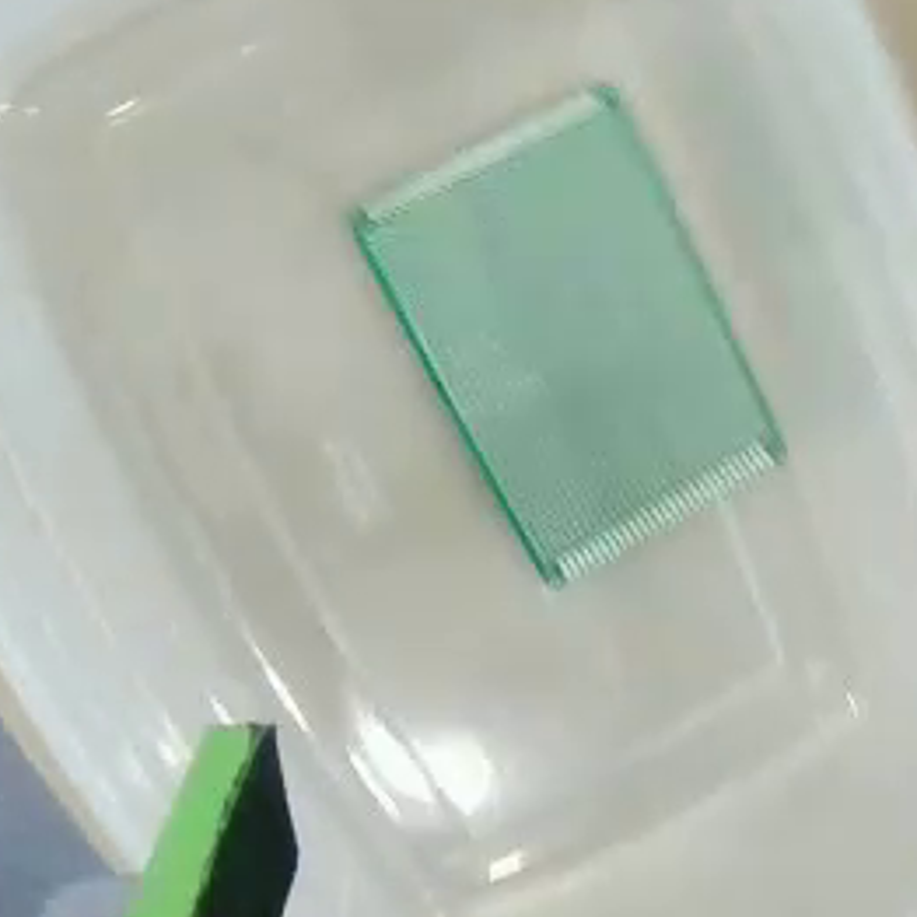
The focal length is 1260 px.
the thin green square board at pixel (537, 267) actual length (mm) = 120
the thin green square board at pixel (537, 267) - width (mm) = 81
the thin green square board at pixel (537, 267) distance to camera (mm) = 337
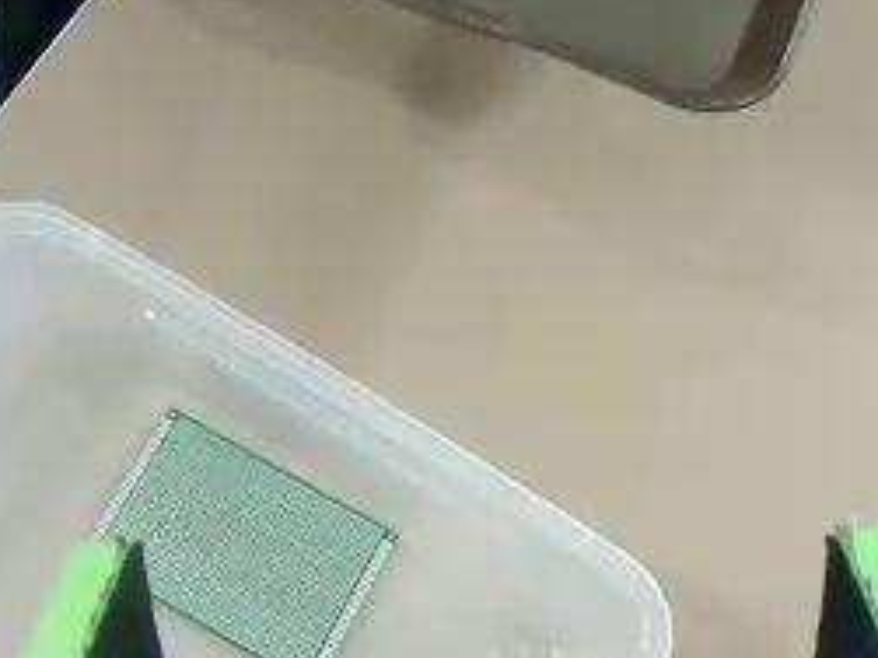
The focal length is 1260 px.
the thin green square board at pixel (257, 554) distance to camera (mm) = 529
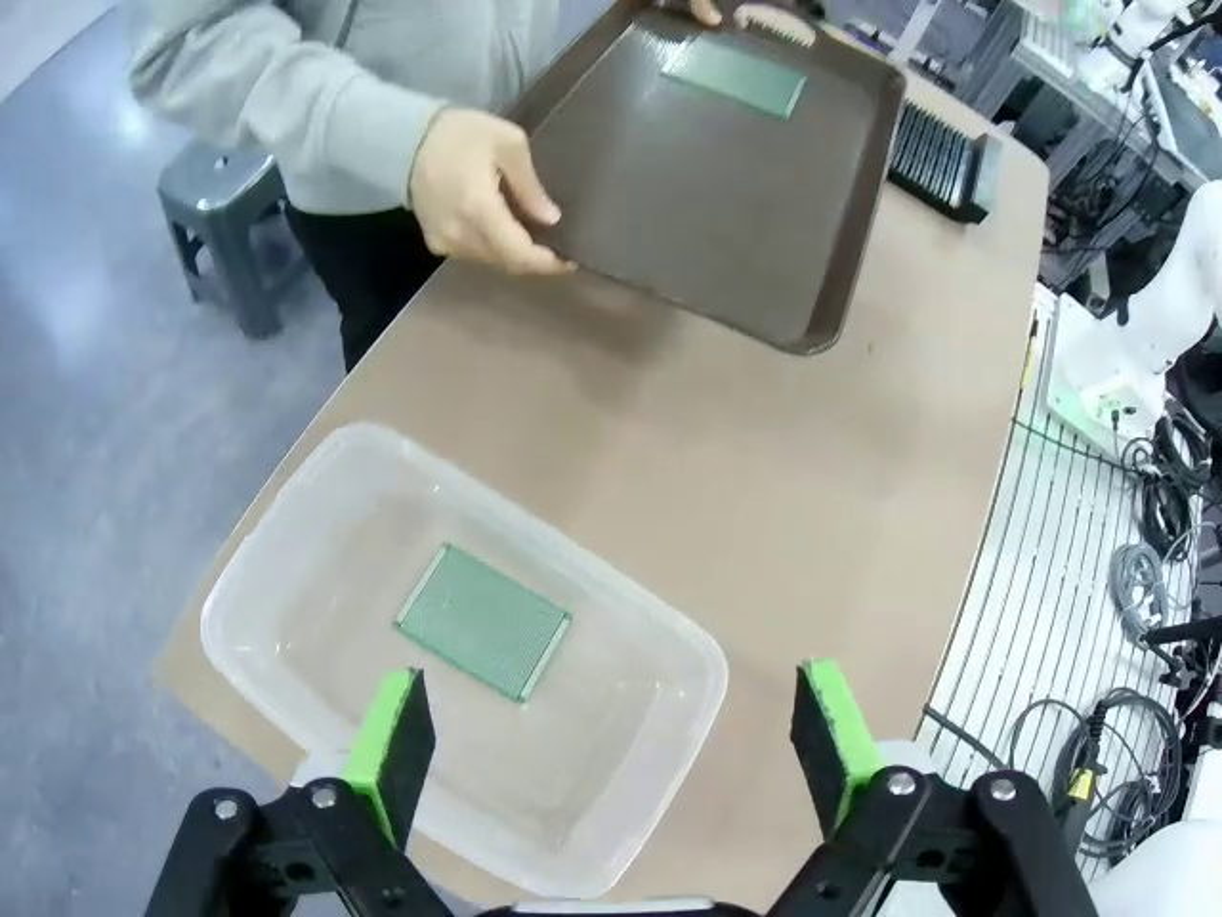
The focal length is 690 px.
the thin green square board at pixel (493, 629) distance to camera (mm) = 520
